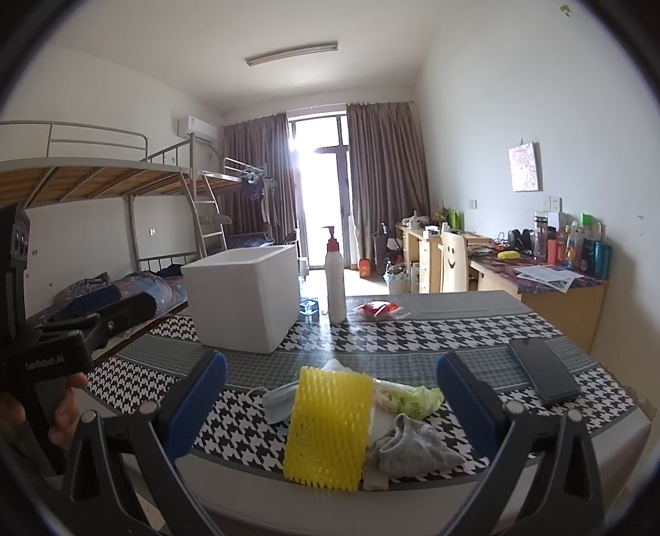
Operator: Looking at this photo, would you say the spot at (366, 290) is nearer to the camera than the spot at (379, 171)? (Y/N)
Robot: Y.
Operator: Depth comparison between the spot at (475, 212) and the spot at (481, 429): which is farther?
Robot: The spot at (475, 212).
Operator: Estimate the depth separation of the spot at (518, 286) relative to the spot at (246, 490).
Robot: About 0.468 m.
